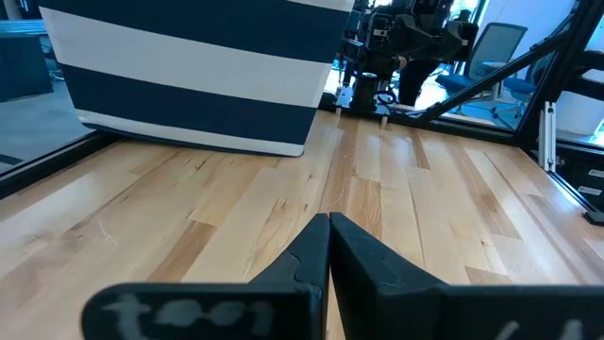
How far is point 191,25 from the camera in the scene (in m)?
0.364

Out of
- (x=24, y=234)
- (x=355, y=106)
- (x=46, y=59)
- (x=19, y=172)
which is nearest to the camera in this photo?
(x=24, y=234)

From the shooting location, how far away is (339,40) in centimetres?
37.8

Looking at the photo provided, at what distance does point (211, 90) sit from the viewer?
41.4 centimetres

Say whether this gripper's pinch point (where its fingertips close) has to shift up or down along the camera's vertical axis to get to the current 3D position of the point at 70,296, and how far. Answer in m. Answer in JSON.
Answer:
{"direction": "down", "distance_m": 0.078}

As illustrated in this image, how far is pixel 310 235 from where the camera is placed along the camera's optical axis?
0.085 metres

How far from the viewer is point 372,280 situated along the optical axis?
0.061m

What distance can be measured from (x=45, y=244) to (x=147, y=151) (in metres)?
0.197

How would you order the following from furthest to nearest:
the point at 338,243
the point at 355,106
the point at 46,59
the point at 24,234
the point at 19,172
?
the point at 46,59
the point at 355,106
the point at 19,172
the point at 24,234
the point at 338,243

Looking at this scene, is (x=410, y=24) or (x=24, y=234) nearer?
(x=24, y=234)

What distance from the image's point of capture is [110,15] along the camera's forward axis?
1.174ft

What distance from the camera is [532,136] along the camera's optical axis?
66.7cm

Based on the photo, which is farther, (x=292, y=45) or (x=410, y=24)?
(x=410, y=24)

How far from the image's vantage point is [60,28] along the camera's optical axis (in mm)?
368

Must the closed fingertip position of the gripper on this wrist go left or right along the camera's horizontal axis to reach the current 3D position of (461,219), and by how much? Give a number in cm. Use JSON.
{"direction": "right", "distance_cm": 19.8}

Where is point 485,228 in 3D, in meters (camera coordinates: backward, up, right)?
(-0.394, -0.071, 0.235)

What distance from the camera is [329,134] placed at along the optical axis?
1.988ft

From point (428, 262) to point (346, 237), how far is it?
0.923 feet

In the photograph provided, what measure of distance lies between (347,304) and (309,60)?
356 millimetres

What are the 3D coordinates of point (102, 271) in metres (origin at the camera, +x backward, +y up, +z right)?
(-0.262, -0.085, -0.175)

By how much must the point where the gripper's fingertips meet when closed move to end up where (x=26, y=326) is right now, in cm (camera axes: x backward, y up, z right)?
(-10.5, -8.9, -20.7)

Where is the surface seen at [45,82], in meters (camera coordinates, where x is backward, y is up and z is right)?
(-2.982, 0.893, -2.552)

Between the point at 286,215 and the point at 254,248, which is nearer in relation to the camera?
the point at 254,248

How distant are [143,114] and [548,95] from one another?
769 millimetres

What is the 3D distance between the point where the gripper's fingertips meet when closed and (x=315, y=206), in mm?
279

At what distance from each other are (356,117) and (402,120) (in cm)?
10.8

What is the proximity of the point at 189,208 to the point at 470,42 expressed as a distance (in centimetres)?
51.9
